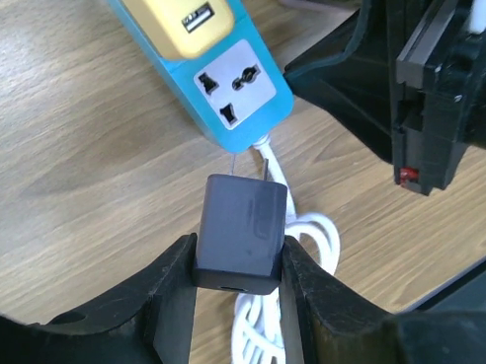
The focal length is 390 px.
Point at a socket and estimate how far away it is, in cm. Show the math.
Pixel: (245, 89)
Edge pixels: (217, 57), (255, 111)
Span in pixels = sqrt((255 - 217)**2 + (111 - 57)**2) = 66 px
Actual span ~ 3.3 cm
Distance = focal length * actual span / span in pixels = 390 * 3.3 / 66 = 19.5 cm
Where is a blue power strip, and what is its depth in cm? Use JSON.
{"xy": [265, 102], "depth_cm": 20.1}
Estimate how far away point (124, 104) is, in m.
0.21
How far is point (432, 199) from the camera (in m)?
0.32
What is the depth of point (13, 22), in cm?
17.6
